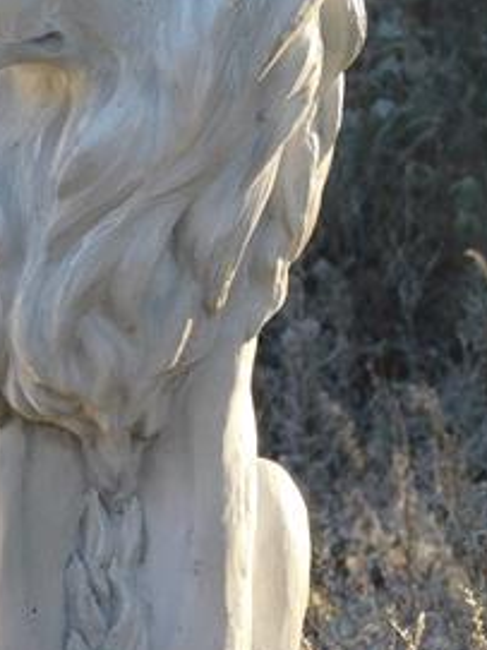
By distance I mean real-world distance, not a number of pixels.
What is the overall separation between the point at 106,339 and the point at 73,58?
37cm

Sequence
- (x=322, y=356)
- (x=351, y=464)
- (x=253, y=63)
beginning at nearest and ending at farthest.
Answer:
(x=253, y=63) → (x=351, y=464) → (x=322, y=356)

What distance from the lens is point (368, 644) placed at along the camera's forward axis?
10.5m

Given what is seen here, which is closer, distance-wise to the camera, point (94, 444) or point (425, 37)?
point (94, 444)

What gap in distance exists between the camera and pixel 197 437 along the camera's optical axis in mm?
5783

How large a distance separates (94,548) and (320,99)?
712 millimetres

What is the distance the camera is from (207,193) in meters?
5.65

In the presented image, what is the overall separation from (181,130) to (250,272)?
1.17ft

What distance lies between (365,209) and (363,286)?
35cm

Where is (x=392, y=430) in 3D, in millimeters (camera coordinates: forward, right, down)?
(14761, 506, 359)

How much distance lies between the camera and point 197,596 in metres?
5.76

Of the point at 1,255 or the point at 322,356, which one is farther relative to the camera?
the point at 322,356

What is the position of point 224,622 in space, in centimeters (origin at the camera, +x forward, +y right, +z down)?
(577, -3, 40)

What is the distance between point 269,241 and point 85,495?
0.42 m

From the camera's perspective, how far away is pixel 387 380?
16.5m

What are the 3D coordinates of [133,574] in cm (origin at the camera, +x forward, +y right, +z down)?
(581, -15, 33)

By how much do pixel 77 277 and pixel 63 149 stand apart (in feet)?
0.55

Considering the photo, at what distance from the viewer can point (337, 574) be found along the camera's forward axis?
11.6 metres

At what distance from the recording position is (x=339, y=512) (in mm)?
13056

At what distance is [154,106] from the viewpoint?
554 cm

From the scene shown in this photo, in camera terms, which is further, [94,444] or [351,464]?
[351,464]

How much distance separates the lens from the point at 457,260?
16.7 meters

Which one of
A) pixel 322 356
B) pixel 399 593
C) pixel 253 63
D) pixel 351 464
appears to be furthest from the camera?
pixel 322 356
